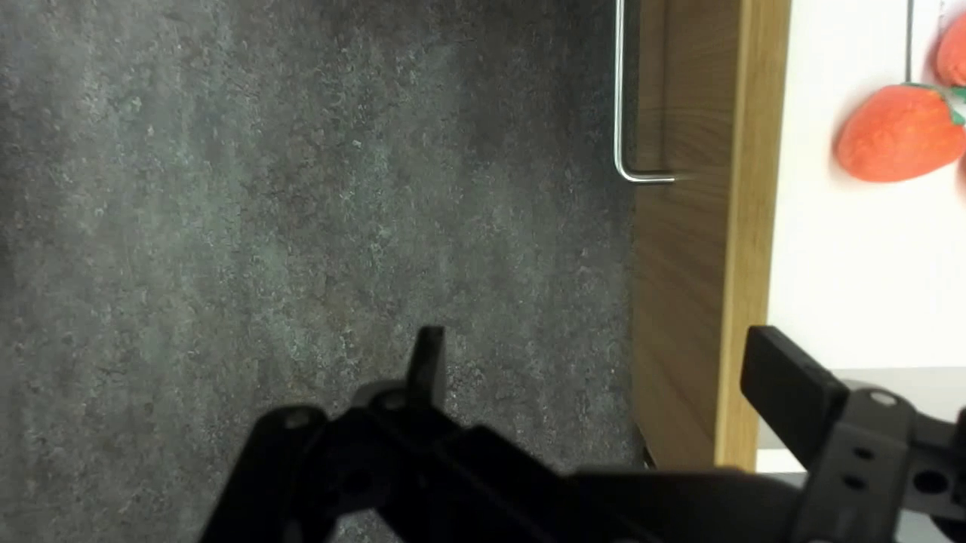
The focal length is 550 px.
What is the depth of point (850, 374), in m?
0.359
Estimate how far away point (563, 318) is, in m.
1.139
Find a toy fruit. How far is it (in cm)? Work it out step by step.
Pixel: (903, 136)
Edges: (886, 87), (909, 178)
Apparent size = √((909 − 886)² + (178 − 87)²) = 94 px
True size ≈ 5.2 cm
Depth = focal length × true size ÷ apparent size = 550 × 5.2 ÷ 94 = 30.4 cm
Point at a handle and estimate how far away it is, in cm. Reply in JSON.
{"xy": [642, 178], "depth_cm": 28.1}
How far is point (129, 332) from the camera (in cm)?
116.8
